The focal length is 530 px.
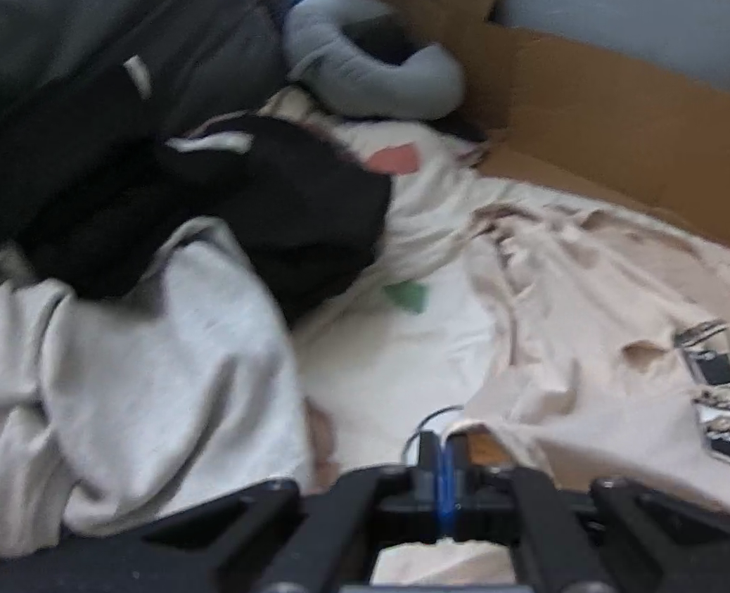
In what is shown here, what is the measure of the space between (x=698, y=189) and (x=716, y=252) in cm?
12.9

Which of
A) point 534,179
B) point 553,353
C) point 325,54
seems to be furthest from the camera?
point 534,179

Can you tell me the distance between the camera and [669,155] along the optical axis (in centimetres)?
67.5

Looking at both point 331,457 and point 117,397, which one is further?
point 331,457

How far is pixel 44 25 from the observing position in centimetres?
46.7

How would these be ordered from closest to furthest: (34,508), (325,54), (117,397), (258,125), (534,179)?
(34,508)
(117,397)
(258,125)
(325,54)
(534,179)

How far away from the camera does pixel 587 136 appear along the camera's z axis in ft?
2.52

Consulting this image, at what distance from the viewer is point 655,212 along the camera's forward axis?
2.356 feet

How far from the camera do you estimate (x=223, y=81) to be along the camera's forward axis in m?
0.66

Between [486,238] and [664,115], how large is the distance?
1.225 feet

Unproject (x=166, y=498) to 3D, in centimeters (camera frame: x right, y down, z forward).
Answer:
(-13.4, 12.9, 30.3)

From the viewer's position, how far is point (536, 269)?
54.6cm

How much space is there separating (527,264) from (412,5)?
552 mm

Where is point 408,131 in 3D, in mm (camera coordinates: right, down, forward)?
(59, -237, 714)

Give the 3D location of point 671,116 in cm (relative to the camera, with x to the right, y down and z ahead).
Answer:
(45.1, -28.0, 64.4)

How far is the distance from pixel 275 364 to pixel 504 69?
0.69 metres

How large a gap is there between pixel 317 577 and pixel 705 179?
0.81 m

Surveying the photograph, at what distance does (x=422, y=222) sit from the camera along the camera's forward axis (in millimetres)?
633

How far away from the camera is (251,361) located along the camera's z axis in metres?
0.36

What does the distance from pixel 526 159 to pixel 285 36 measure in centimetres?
45.3

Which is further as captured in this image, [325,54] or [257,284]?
[325,54]

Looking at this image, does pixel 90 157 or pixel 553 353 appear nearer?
pixel 90 157

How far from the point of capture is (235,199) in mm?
471
